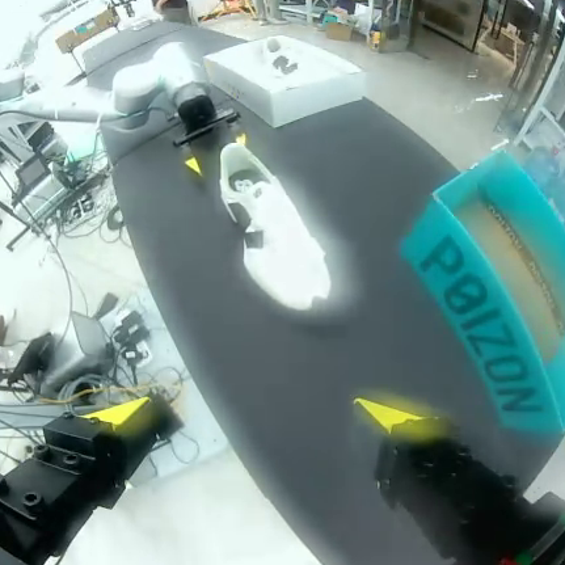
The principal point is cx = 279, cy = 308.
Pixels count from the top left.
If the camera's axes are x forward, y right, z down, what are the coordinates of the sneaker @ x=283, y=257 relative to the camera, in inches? [14.8, 1.5, -2.5]
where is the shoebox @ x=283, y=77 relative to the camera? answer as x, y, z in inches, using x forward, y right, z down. [20.4, 2.7, -22.1]
